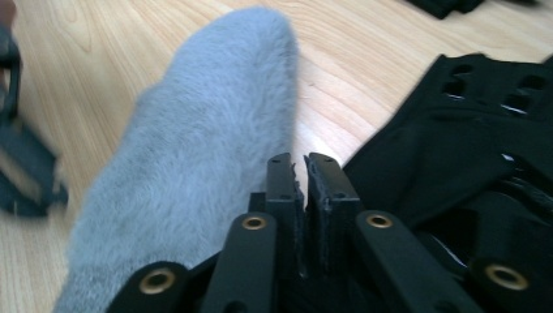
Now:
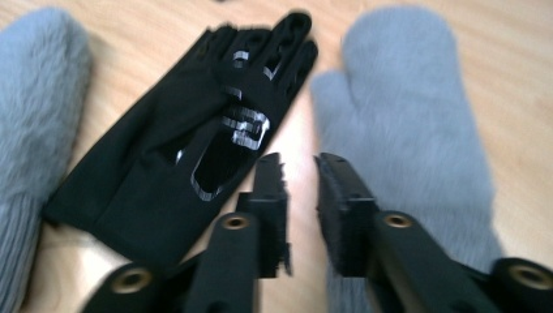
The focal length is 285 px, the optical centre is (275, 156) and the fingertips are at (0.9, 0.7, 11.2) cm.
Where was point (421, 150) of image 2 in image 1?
out of view
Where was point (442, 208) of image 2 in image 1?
out of view
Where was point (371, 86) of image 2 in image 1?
out of view
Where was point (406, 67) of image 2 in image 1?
out of view
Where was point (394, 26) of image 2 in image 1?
out of view
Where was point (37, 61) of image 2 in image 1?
[262, 73]
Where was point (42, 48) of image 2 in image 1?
[266, 57]
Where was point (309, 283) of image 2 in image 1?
out of view
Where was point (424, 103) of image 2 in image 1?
out of view
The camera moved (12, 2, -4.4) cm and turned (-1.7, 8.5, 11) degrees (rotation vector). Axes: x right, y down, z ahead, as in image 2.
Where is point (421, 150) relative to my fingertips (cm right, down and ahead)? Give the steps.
In image 1: out of view, so can't triangulate
Depth by eye: about 17.0 cm
Right of the camera = (x - centre x) * depth / focal length = (421 - 275) * 17.0 / 285 = 8.7 cm
Down from the camera = (y - centre y) * depth / focal length = (150 - 156) * 17.0 / 285 = -0.4 cm
Offset = (right, down, depth) - fingertips = (8.7, -0.4, 17.0) - (0.9, 0.7, 11.2) = (7.8, -1.1, 5.8) cm
If I closed now, would that point be between the fingertips? no
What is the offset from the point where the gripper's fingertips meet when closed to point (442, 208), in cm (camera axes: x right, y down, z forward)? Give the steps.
In image 1: out of view, so can't triangulate
Depth by eye: about 15.7 cm
Right of the camera = (x - centre x) * depth / focal length = (442 - 275) * 15.7 / 285 = 9.2 cm
Down from the camera = (y - centre y) * depth / focal length = (208 - 156) * 15.7 / 285 = 2.9 cm
Offset = (right, down, depth) - fingertips = (9.2, 2.9, 15.7) - (0.9, 0.7, 11.2) = (8.3, 2.2, 4.5) cm
If I closed now, would that point be between the fingertips? no
